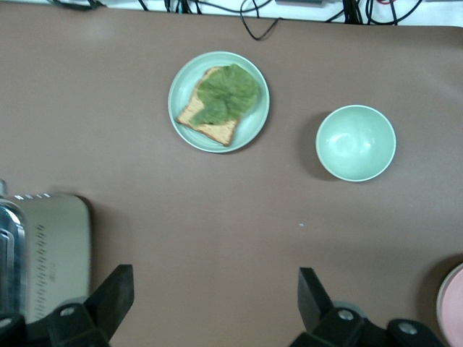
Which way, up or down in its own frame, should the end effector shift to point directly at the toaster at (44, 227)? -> Down
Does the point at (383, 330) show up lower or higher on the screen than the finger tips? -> Lower
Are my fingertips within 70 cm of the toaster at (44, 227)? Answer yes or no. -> Yes
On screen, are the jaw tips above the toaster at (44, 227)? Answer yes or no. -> No
